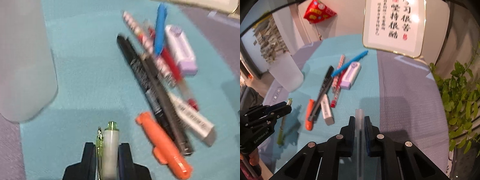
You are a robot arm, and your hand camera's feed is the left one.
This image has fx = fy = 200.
When the black marker at (151, 89) and the blue pen at (160, 27) are compared by camera distance, the farther is the blue pen.
The real width of the orange highlighter at (165, 147) is roughly 0.7 inches.
In the comparison between the orange highlighter at (165, 147) and the green pen at (108, 179), the closer to the camera is the green pen.
Checking the white eraser at (194, 119) against the frosted cup at (5, 57), the one with less depth is the frosted cup.
